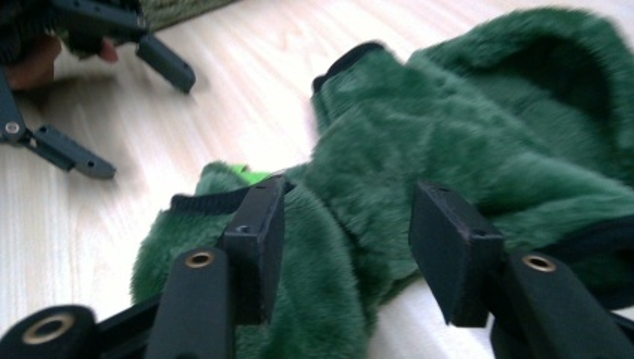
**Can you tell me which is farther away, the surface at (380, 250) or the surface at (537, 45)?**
surface at (537, 45)

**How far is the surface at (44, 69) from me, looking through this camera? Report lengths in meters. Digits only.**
0.227

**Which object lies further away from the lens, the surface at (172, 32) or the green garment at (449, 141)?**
surface at (172, 32)

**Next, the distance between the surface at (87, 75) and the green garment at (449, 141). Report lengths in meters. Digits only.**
0.286

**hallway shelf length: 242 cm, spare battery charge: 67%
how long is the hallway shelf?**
242 cm

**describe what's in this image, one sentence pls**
A fuzzy green garment with black cuffs lies on a light wood-grain surface, with open dark gripper jaws in front of it and another gripper at the upper left.

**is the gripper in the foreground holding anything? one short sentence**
No, its jaws are open with nothing gripped between them.

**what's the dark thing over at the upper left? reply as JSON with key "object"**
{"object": "another black gripper"}

